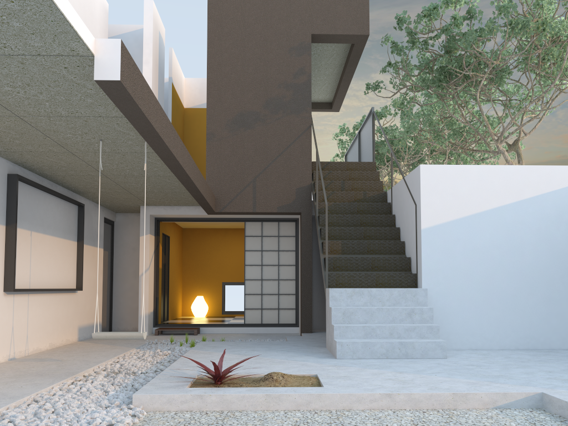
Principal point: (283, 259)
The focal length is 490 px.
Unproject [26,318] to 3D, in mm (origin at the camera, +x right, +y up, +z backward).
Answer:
(-3026, -691, -5751)

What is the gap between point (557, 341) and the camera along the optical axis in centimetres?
592

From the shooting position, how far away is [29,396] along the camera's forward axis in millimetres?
3621

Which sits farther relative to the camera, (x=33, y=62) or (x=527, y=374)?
(x=527, y=374)

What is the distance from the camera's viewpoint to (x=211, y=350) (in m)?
5.79

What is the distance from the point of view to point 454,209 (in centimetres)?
597

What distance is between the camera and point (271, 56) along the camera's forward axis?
821 cm

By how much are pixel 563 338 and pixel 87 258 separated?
22.2 feet

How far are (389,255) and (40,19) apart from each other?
5.01 m

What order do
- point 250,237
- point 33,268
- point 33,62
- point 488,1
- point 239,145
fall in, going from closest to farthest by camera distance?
point 33,62 < point 33,268 < point 239,145 < point 250,237 < point 488,1

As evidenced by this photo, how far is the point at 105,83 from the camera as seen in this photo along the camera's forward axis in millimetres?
2982

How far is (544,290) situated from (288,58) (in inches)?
211

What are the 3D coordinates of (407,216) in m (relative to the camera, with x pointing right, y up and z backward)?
(1.65, 0.57, -6.55)

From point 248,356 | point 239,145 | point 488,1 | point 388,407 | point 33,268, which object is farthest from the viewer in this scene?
point 488,1

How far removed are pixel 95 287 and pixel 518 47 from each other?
27.8 ft

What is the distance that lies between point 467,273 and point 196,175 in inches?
138

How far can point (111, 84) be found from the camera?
9.81 ft

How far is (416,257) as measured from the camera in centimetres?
611

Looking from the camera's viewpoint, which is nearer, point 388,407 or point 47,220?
point 388,407

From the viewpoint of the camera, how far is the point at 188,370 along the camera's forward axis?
14.3 feet

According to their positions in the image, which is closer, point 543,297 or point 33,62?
point 33,62

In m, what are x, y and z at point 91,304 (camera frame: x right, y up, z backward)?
(-3.09, -0.73, -7.84)

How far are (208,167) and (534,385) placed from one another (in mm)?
5917
